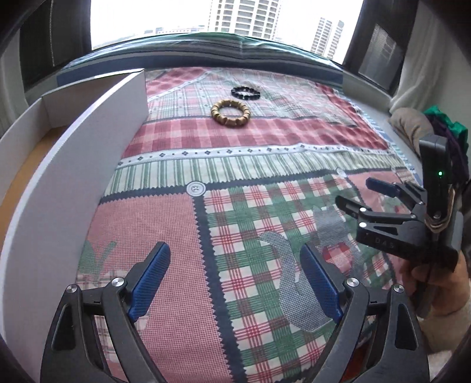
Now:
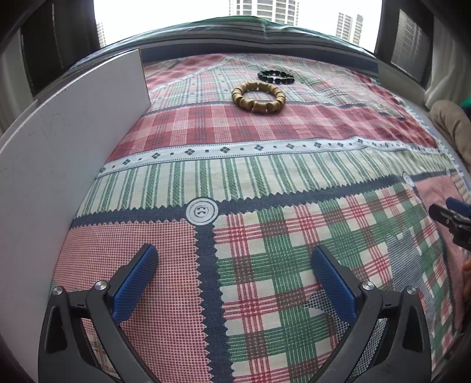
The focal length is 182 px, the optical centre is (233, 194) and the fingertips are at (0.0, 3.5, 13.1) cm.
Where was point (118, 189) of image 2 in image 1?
[138, 176]
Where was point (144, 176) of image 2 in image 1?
[157, 168]
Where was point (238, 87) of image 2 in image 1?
[215, 104]
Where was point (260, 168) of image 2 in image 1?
[230, 164]
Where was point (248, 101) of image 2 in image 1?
[223, 117]
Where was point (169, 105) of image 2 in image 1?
[164, 116]
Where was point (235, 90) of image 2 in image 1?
[213, 107]
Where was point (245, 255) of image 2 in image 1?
[222, 211]
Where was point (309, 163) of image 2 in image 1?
[261, 161]
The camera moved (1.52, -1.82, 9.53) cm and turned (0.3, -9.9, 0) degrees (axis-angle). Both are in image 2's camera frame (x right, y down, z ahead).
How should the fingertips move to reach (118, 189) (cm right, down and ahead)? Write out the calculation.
Match in image 1: (138, 176)
Lens distortion: significant, but it mostly cancels in the depth
Corrected for the turn = (138, 176) rotated by (-0.3, 9.9, 0) degrees = (175, 178)
Disparity in x = 175 - 118 = 57 px
Pixels from centre = 175 - 233 = -58 px
Depth = (focal length · move right - pixels from centre · move ahead) / disparity = (182 · 1.52 - (-58) · 9.53) / 57 = (276.64 - (-552.74)) / 57 = 829.38 / 57 = 14.6 cm
Right of the camera ≈ -10.9 cm
Down from the camera ≈ -0.5 cm
Offset = (right, down, depth) - fingertips = (-10.9, -0.5, 14.6) - (0.0, 3.5, 13.1) = (-10.9, -4.0, 1.5) cm
Is that point where the fingertips would close? no
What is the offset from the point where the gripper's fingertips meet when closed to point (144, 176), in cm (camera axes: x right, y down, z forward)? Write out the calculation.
Match in image 1: (157, 168)
Lens distortion: small
Corrected for the turn = (157, 168) rotated by (-0.3, 9.9, 0) degrees = (192, 170)
Disparity in x = 192 - 144 = 48 px
Pixels from centre = 192 - 233 = -41 px
Depth = (focal length · move right - pixels from centre · move ahead) / disparity = (182 · 1.52 - (-41) · 9.53) / 48 = (276.64 - (-390.73)) / 48 = 667.37 / 48 = 13.9 cm
Right of the camera ≈ -7.4 cm
Down from the camera ≈ -1.5 cm
Offset = (right, down, depth) - fingertips = (-7.4, -1.5, 13.9) - (0.0, 3.5, 13.1) = (-7.4, -5.0, 0.8) cm
Is that point where the fingertips would close? no
